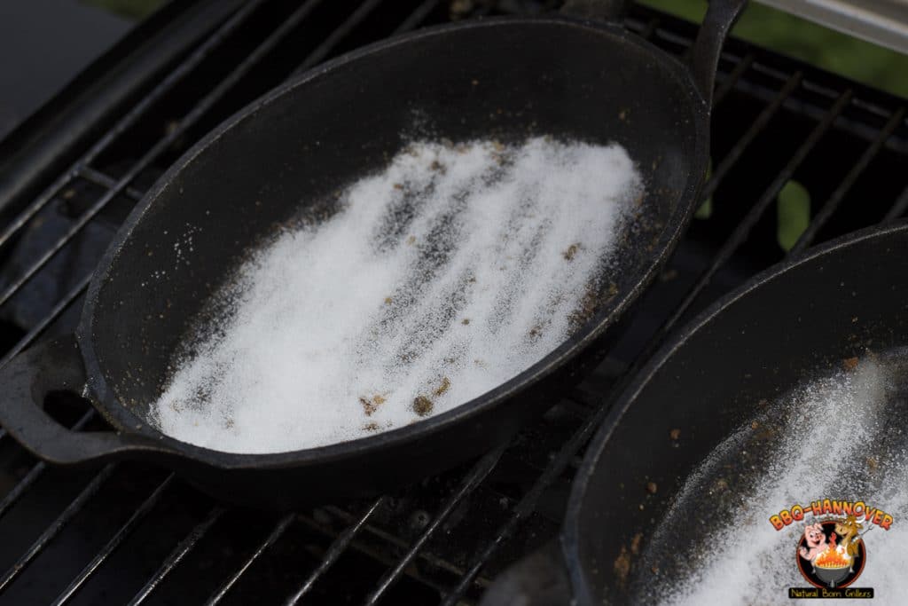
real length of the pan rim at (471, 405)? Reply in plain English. Around 25.5 centimeters long.
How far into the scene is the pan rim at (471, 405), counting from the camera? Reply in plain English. 55.2 centimeters.
